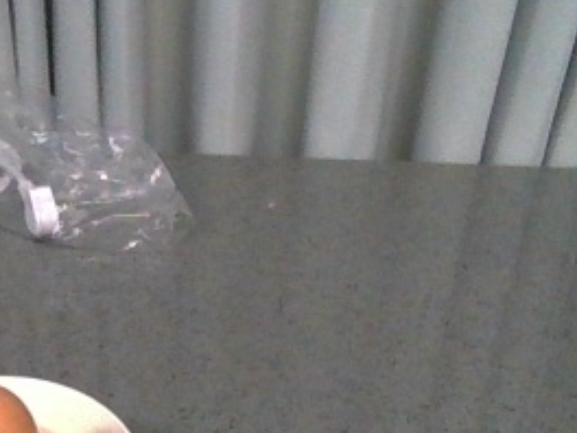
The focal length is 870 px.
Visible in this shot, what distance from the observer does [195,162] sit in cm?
70.5

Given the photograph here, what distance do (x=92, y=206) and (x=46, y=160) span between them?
0.054m

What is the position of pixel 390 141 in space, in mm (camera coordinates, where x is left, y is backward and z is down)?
(-83, -773, -63)

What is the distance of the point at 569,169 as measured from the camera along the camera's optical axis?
2.435ft

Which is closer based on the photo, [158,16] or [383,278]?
[383,278]

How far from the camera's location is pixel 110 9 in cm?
65.9

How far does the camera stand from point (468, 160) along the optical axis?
76.1cm

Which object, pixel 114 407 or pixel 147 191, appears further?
pixel 147 191

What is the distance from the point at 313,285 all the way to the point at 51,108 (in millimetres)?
262

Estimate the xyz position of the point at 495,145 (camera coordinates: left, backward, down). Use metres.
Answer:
(-0.166, -0.764, -0.058)

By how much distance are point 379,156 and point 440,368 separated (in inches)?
12.56

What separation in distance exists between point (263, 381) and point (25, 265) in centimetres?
18.4

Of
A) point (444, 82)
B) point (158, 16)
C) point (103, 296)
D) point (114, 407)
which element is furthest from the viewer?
point (444, 82)

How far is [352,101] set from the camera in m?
0.723

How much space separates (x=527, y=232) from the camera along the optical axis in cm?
63.9

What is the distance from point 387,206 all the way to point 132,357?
26.3 cm

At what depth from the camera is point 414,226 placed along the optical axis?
0.632 metres

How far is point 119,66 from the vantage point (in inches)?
26.78

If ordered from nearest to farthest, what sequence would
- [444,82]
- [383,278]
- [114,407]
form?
[114,407] < [383,278] < [444,82]

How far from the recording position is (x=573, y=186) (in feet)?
2.336

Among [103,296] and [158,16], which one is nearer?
[103,296]

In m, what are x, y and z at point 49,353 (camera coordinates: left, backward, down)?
(0.129, -0.456, 0.074)

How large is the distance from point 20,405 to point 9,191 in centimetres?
31.9
